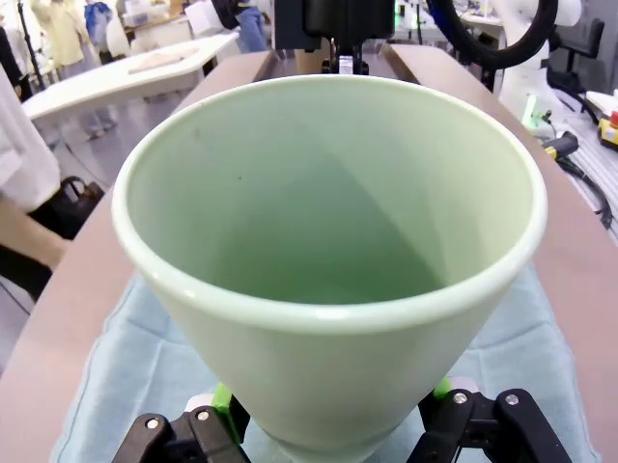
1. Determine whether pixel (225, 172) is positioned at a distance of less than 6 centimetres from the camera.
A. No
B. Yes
A. No
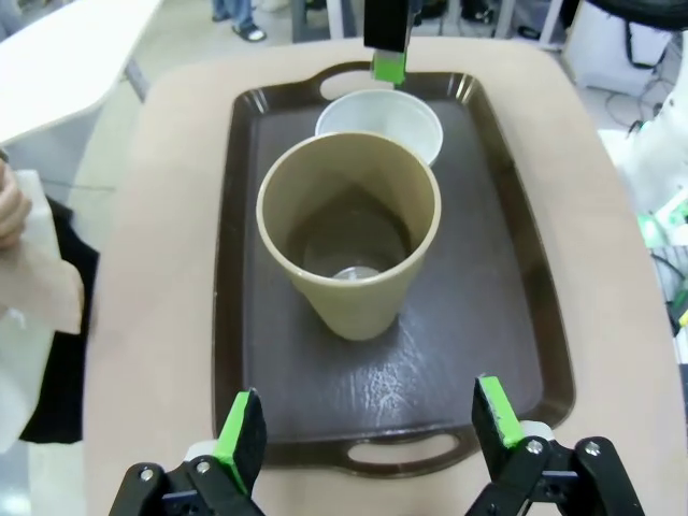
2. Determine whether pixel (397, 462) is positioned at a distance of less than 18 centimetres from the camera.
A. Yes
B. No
B. No
